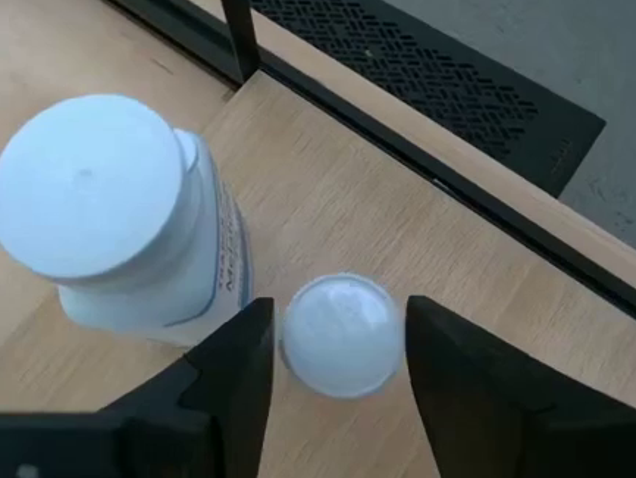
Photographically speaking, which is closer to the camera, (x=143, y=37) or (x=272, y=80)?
(x=272, y=80)

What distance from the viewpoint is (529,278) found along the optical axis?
6.56 inches

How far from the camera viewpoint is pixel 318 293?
10.1 cm

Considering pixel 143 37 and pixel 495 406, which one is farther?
pixel 143 37

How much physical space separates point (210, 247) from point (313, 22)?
0.547m

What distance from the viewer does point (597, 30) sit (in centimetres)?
124.3

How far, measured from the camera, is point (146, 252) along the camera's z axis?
0.089 m

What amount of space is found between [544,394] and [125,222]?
0.242 ft

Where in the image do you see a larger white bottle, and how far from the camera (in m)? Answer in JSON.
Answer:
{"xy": [122, 211], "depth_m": 0.088}

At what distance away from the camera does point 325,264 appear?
6.71 inches

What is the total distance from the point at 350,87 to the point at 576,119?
408 millimetres

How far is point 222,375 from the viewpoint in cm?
6.8

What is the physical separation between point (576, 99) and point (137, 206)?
1.321 meters

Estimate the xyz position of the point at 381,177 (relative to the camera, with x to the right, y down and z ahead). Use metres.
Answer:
(0.023, -0.023, 0.179)

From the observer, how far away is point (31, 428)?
0.035 m

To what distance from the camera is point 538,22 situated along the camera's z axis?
4.120 feet

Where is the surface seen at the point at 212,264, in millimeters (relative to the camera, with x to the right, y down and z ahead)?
(-25, 6, 112)

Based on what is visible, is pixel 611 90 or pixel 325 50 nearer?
pixel 325 50

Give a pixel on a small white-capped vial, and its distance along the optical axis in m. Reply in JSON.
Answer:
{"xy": [341, 334], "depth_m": 0.098}
